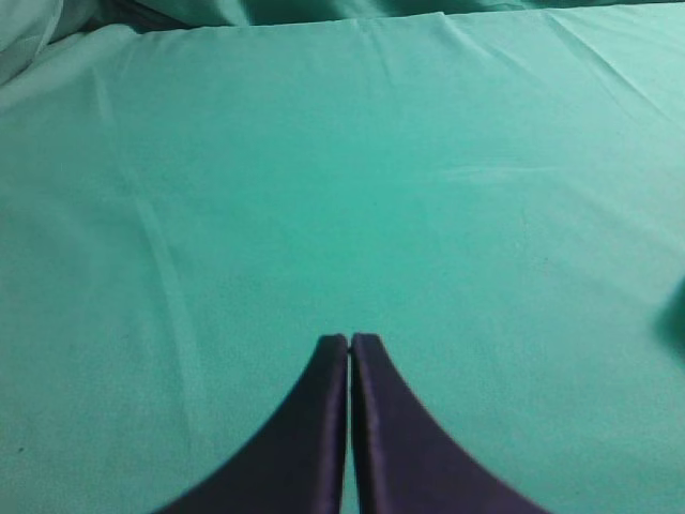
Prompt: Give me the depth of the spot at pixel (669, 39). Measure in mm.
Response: ~549 mm

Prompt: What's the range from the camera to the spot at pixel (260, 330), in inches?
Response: ~11 in

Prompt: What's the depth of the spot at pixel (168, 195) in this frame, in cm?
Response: ~38 cm

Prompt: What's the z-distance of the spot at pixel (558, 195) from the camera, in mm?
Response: ~367 mm

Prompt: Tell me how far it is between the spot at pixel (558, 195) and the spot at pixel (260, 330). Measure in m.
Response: ~0.22 m

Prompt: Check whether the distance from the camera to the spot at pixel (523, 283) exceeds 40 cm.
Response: no

